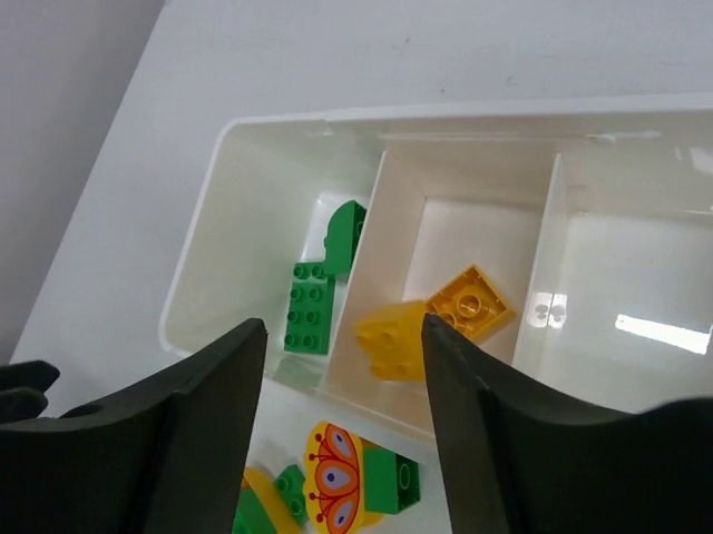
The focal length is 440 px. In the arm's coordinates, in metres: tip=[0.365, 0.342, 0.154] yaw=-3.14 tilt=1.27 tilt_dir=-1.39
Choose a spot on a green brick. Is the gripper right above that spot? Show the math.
Green brick: at (392, 488)
Spot straight below the gripper: (457, 367)
Offset right in the picture ≈ -0.032 m
Offset up in the picture ≈ -0.061 m
Picture right, in the arm's axes = (cos(yaw), sin(yaw)) = (cos(-3.14), sin(-3.14)) = (-1.000, -0.002)
Picture up, in the arm's axes = (-sin(yaw), cos(yaw)) = (0.002, -1.000)
Move = offset right · picture right + offset up · picture up = -0.032 · (-1.000, -0.002) + (-0.061) · (0.002, -1.000) = (0.032, 0.061) m
Target = tip + move = (0.365, 0.342) + (0.032, 0.061) = (0.397, 0.403) m
Length of the move = √(0.032² + 0.061²) = 0.069 m
Lined up (within 0.02 m)? 0.069 ≥ 0.02, so no
